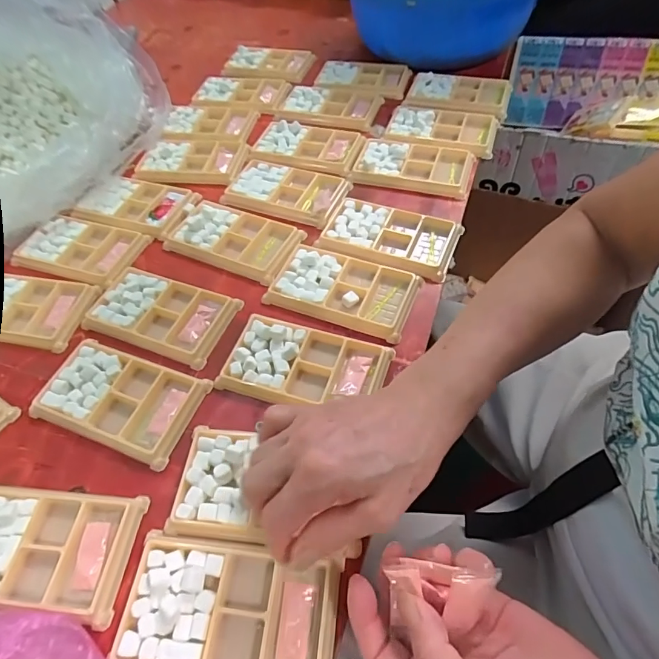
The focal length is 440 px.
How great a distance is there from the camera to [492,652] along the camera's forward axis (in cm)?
23.4

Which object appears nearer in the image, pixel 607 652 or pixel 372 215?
pixel 607 652

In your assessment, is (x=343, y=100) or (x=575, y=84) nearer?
(x=343, y=100)

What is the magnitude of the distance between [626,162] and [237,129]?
631mm

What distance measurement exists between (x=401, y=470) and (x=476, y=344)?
9.5 cm

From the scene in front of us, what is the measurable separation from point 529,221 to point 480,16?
39.8 centimetres

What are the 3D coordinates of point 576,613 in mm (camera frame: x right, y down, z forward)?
(184, 211, 328)

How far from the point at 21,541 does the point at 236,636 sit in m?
0.167

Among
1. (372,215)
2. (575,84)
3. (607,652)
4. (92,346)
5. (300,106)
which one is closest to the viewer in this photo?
(607,652)

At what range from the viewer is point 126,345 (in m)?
0.414

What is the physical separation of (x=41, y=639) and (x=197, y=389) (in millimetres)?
180

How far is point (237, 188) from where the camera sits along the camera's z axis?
512 millimetres

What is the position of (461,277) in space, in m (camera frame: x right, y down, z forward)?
(0.302, -0.118, 1.004)

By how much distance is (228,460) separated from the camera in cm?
32.4

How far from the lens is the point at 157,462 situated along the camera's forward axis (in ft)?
1.115

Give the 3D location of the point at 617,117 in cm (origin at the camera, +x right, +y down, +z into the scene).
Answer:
(55.0, -40.4, 83.4)

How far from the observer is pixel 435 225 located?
46.3cm

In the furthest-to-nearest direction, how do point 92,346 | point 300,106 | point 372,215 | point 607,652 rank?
point 300,106
point 372,215
point 92,346
point 607,652

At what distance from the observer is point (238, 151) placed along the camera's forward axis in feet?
1.866

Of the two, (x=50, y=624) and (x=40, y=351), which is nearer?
(x=50, y=624)

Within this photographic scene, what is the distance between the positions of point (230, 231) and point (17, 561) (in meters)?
0.333

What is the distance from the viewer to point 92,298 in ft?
1.462

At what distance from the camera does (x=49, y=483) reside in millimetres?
342
